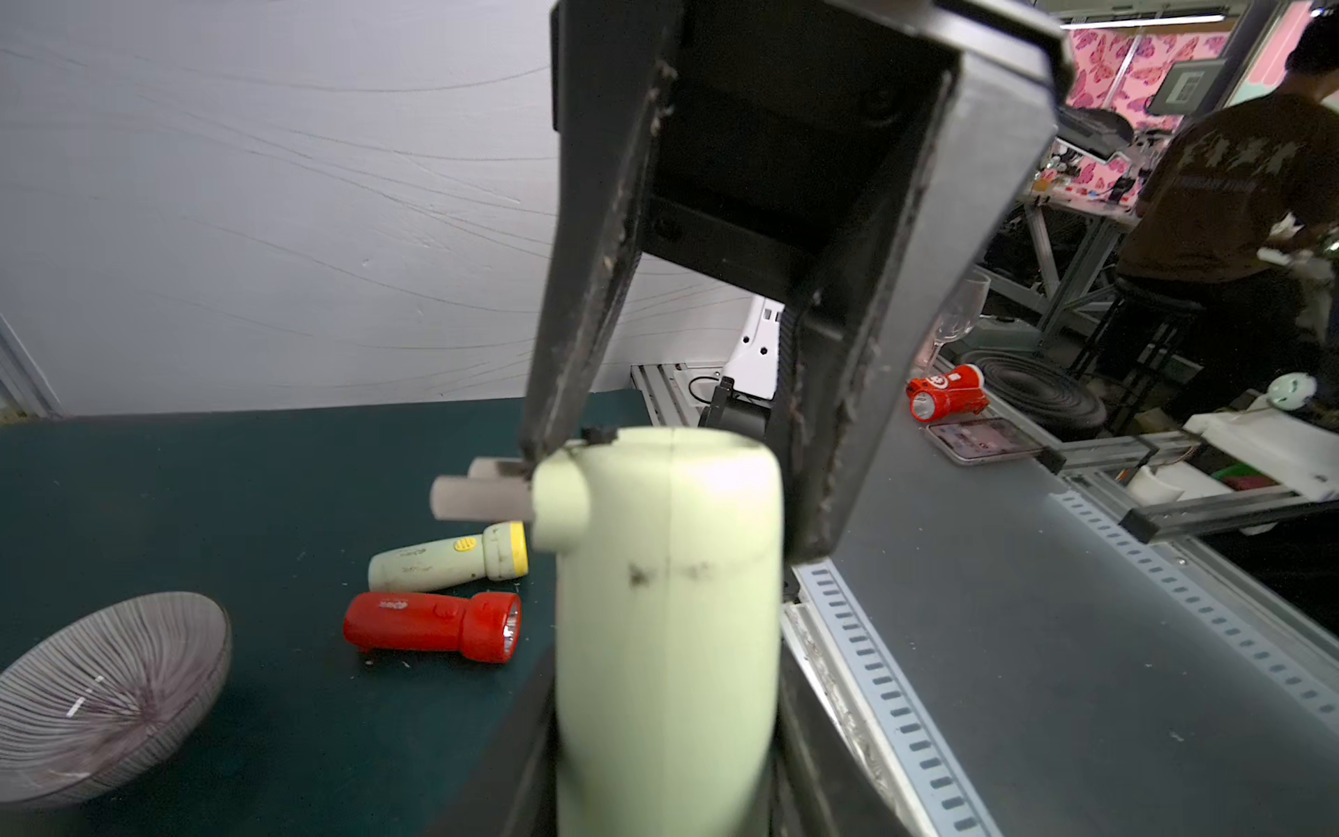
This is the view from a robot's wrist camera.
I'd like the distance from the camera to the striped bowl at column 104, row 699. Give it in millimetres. About 297 mm.
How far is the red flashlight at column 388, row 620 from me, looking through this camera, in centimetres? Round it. The camera is 34 cm from the red flashlight at column 388, row 620.
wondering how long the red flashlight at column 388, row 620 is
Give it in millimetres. It measures roughly 125 mm.
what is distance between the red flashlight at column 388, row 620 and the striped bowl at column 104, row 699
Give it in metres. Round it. 0.16 m or so.
